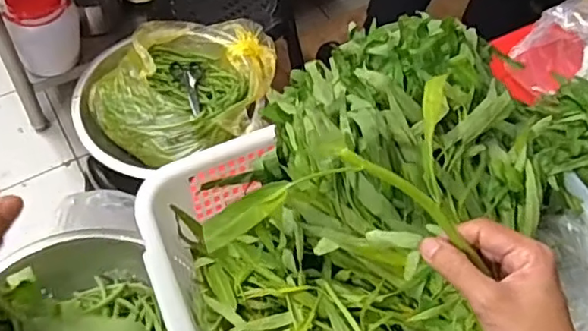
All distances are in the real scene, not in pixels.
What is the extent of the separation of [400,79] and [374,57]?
0.040 meters

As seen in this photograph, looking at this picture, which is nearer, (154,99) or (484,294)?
(484,294)

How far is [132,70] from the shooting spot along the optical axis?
101.2cm

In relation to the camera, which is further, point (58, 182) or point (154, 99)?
point (58, 182)

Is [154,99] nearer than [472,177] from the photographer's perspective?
No

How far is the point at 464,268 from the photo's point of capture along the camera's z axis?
14.82 inches

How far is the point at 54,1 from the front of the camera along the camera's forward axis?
1.294m

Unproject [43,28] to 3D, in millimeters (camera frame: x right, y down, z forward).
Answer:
(-594, -327, 1346)

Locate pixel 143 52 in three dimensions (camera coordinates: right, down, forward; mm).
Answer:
(-265, -200, 1003)

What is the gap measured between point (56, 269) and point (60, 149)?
89.2 centimetres

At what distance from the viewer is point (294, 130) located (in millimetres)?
568

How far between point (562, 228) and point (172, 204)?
402mm

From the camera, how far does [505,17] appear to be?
155.2 cm

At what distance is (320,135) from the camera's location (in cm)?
55.3

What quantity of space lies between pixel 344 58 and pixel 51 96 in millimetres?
1221

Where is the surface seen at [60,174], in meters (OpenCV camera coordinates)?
(-0.608, 0.020, 1.516)

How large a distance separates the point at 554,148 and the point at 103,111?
73.5 centimetres

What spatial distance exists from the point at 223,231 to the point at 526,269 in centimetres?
19.4

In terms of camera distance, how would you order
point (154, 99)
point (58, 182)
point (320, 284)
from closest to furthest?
point (320, 284) → point (154, 99) → point (58, 182)

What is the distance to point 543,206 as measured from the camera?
60.9cm

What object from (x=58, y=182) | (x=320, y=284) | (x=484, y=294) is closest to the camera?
(x=484, y=294)

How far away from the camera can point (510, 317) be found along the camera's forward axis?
364mm

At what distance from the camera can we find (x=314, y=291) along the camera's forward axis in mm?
585
